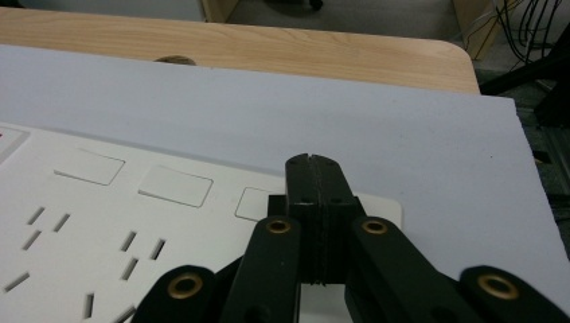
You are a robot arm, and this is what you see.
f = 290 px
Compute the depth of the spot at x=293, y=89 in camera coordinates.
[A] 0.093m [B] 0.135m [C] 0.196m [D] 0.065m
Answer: C
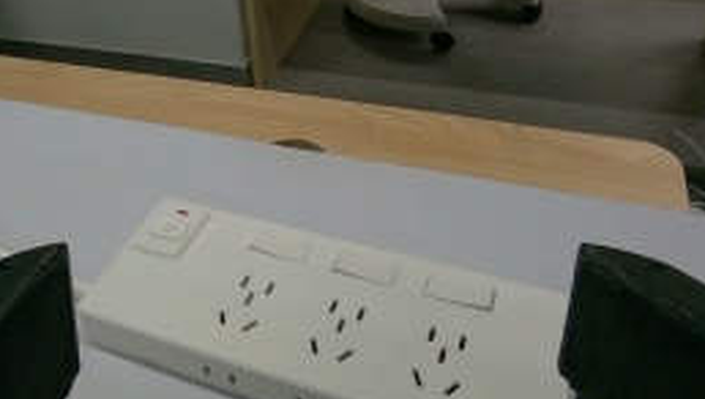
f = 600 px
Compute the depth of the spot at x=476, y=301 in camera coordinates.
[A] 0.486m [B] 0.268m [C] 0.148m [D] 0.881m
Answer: B
